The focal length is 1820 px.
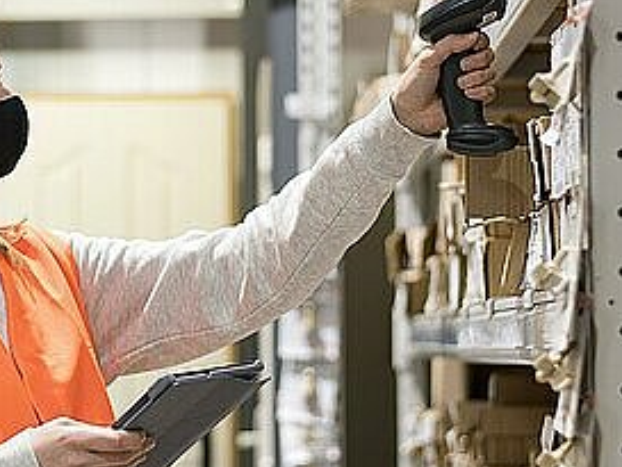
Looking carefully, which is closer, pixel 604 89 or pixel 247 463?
pixel 604 89

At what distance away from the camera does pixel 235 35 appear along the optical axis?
268cm

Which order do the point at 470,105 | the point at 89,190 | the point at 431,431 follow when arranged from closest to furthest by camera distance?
the point at 470,105, the point at 89,190, the point at 431,431

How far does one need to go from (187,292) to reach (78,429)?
0.41m

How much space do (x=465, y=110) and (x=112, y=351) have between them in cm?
55

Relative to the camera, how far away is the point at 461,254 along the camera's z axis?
239 centimetres

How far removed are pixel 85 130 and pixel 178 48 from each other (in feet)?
0.64

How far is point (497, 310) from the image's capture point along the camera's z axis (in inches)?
75.4

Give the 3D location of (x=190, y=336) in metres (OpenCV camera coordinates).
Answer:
(-0.14, 0.12, 2.08)

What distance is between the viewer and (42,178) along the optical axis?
7.62 ft

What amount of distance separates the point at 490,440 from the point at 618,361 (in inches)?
42.0

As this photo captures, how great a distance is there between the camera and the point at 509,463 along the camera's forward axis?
2422 mm

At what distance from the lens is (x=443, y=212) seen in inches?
103

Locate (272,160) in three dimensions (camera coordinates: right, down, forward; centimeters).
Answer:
(-6, -11, 275)

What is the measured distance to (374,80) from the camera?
3046 mm

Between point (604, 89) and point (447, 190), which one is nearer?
point (604, 89)

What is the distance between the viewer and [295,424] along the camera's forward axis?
2.95 m

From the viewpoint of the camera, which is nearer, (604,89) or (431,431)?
(604,89)

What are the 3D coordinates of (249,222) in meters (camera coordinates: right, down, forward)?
(-0.07, -0.01, 2.04)

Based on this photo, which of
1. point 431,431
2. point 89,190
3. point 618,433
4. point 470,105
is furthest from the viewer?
point 431,431

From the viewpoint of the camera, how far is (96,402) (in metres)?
1.90

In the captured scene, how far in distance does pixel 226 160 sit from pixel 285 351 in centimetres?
52

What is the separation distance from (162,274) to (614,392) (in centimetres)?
78
